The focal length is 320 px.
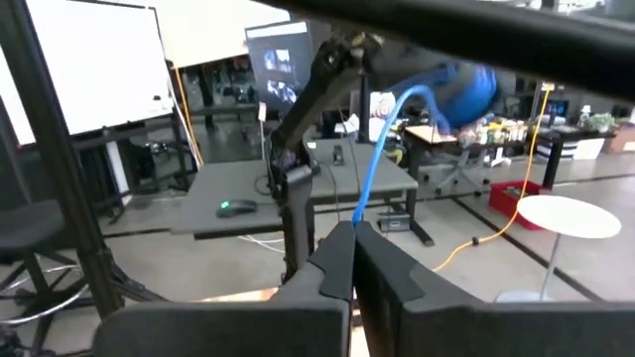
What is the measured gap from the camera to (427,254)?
2382 mm

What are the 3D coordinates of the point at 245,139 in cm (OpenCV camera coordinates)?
(-87.6, -45.3, 360.1)

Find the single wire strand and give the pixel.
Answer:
[366,188]

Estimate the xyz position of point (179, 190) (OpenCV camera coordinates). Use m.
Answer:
(-1.538, 0.121, 3.397)

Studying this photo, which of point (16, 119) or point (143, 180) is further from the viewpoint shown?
point (143, 180)

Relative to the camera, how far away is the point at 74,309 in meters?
1.884

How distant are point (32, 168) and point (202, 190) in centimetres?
177.8

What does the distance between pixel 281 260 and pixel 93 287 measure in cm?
176.7

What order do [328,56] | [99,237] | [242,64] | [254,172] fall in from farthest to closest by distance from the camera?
[242,64]
[254,172]
[99,237]
[328,56]

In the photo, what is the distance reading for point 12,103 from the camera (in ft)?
6.361

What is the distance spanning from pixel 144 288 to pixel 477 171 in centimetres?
372.7

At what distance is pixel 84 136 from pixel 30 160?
1.279ft

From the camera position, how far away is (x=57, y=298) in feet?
5.995

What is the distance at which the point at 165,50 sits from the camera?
2961 mm

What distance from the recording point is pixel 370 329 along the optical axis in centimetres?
8.0

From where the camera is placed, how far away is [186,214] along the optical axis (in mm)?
1046

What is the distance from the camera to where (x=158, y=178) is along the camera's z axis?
126.29 inches

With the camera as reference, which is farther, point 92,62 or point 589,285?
point 92,62

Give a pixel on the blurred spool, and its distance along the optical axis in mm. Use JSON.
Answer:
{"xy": [464, 91], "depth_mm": 245}
